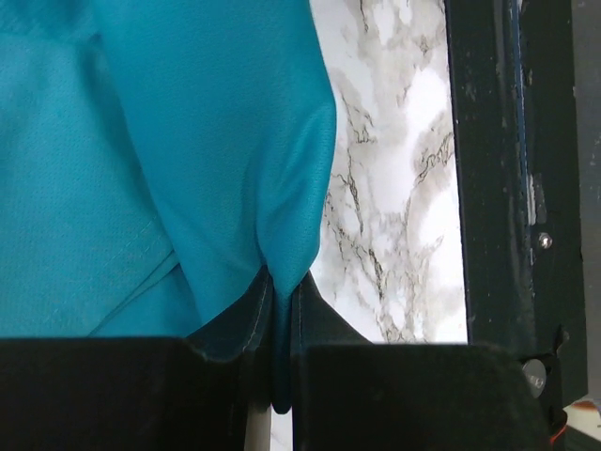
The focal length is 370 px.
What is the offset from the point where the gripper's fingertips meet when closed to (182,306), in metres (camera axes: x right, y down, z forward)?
(-0.045, 0.014, 0.008)

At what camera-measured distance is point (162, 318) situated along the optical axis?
0.517 ft

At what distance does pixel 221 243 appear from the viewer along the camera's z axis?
0.138m

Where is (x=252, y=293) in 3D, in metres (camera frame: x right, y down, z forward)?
(-0.016, 0.020, 0.114)

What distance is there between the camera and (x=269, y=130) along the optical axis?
0.128 metres

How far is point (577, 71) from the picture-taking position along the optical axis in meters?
0.281

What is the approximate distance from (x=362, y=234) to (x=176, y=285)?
10.4 centimetres

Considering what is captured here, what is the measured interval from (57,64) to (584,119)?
0.349m

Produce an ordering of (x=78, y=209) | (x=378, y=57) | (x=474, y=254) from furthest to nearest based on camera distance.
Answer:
(x=474, y=254), (x=378, y=57), (x=78, y=209)

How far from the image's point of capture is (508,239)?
0.257 metres

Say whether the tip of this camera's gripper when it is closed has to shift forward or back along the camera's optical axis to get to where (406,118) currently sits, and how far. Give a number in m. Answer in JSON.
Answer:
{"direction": "forward", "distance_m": 0.068}

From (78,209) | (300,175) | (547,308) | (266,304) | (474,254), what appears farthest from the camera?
(547,308)

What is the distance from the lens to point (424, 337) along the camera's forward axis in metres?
0.229

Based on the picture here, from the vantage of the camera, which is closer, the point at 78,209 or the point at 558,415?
the point at 78,209

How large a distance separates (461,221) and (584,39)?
0.613 feet

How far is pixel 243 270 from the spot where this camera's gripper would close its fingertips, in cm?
1.9

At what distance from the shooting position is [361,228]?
8.14 inches

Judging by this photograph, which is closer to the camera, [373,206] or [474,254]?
[373,206]

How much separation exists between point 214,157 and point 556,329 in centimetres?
28.9

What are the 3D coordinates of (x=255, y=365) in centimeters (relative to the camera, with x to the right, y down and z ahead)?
(-0.9, 2.7, 7.3)

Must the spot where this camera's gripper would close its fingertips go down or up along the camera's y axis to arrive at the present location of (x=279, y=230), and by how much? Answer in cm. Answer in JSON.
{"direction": "up", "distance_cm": 1.9}

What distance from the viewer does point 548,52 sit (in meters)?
0.265

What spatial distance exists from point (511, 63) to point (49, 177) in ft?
0.931

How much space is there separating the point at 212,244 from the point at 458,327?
18.1 cm

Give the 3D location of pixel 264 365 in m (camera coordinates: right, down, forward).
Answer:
(-0.009, 0.032, 0.087)

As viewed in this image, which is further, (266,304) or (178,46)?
(178,46)

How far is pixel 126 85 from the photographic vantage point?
135 mm
